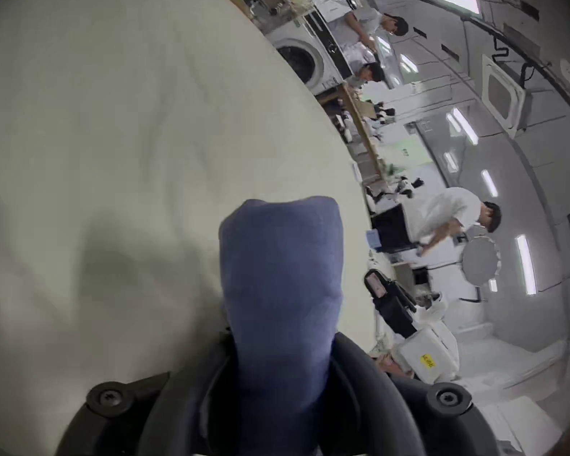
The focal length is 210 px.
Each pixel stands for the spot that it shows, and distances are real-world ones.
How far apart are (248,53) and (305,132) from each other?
281 millimetres

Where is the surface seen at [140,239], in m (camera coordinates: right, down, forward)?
(-0.107, 0.009, 0.129)

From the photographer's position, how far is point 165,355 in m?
0.118

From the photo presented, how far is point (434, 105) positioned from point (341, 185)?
24.148 feet

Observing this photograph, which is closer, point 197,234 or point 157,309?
point 157,309

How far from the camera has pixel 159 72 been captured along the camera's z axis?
16.1 centimetres

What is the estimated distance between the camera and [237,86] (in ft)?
0.990

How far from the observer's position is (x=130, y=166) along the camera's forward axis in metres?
0.129

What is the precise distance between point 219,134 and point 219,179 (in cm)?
6.8

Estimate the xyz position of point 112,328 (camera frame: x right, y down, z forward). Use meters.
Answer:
(-0.113, 0.067, 0.092)

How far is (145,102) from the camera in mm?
145

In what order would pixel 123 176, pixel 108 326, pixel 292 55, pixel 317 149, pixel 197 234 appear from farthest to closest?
1. pixel 292 55
2. pixel 317 149
3. pixel 197 234
4. pixel 123 176
5. pixel 108 326

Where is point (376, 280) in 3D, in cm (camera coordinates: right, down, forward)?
(15.0, 8.6, 31.2)

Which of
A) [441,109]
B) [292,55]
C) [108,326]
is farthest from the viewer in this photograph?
[441,109]

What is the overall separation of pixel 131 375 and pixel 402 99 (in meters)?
7.506

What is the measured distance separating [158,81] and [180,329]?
0.251m

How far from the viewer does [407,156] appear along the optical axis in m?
4.595

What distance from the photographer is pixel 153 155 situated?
150 mm

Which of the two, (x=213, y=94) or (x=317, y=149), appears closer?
(x=213, y=94)

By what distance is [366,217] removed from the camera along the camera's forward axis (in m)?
1.123

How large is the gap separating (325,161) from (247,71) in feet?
1.256

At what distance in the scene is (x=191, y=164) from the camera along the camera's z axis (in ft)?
0.614

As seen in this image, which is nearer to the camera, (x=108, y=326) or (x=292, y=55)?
(x=108, y=326)
